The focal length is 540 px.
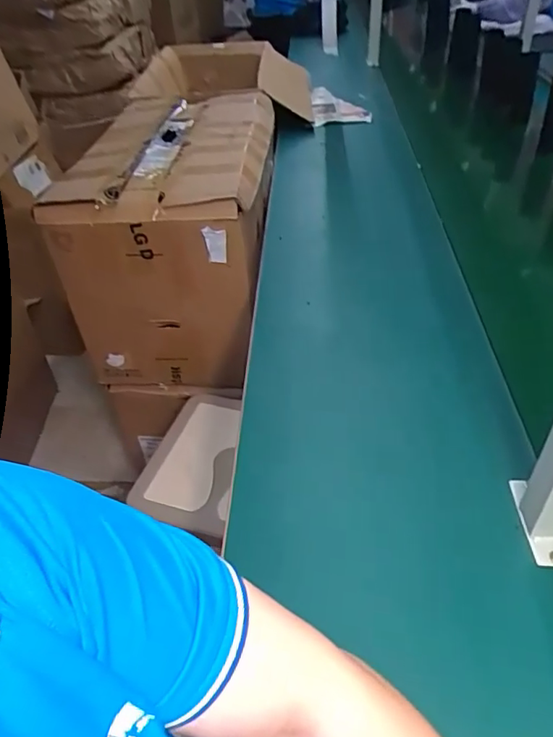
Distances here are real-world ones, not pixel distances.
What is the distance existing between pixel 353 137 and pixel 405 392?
3.280 ft

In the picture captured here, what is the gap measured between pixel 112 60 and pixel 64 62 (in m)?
0.205

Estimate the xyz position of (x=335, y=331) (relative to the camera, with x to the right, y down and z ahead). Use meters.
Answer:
(0.096, -0.059, 0.871)

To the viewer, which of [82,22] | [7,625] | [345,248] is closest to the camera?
[7,625]

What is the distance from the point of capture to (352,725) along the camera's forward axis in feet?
1.013

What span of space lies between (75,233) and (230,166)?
310 mm

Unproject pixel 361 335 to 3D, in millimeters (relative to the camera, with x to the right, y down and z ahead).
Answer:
(136, -53, 859)

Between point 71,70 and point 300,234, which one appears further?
point 71,70

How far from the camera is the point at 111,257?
1001 mm

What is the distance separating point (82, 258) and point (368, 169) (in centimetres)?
70.9

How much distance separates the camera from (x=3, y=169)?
67.23 inches

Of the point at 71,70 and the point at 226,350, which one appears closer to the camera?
the point at 226,350

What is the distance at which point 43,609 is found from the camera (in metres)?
0.215

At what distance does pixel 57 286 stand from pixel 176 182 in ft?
3.200

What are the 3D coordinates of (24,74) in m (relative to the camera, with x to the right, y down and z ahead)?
(-1.111, -1.300, 2.374)

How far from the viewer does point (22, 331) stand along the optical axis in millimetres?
1738

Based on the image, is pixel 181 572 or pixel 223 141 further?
pixel 223 141

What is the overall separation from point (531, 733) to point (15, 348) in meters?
1.755

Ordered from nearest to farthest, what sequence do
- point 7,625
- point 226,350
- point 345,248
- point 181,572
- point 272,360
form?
point 7,625, point 181,572, point 272,360, point 345,248, point 226,350

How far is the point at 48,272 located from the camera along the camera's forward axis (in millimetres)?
1734

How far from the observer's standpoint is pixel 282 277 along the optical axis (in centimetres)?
98.8

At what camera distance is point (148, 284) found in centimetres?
102.8

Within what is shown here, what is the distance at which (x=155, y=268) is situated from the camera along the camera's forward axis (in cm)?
100.3
